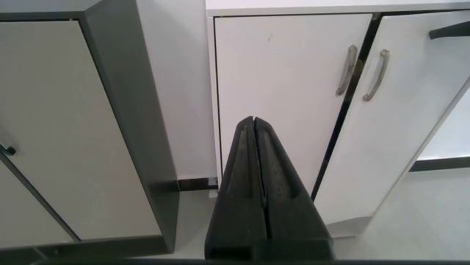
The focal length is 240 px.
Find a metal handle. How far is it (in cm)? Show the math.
Location: (348, 71)
Endpoints: (341, 94), (355, 45)
Size in pixels = sqrt((355 - 341)**2 + (94 - 45)**2) = 51 px
Real size ~ 8.9 cm
Depth = focal length * real size / size in pixels = 240 * 8.9 / 51 = 41.9 cm
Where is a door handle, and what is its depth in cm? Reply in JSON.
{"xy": [451, 30], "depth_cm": 37.6}
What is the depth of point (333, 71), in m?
0.435
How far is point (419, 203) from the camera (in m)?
0.858
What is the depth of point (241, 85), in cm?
44.0
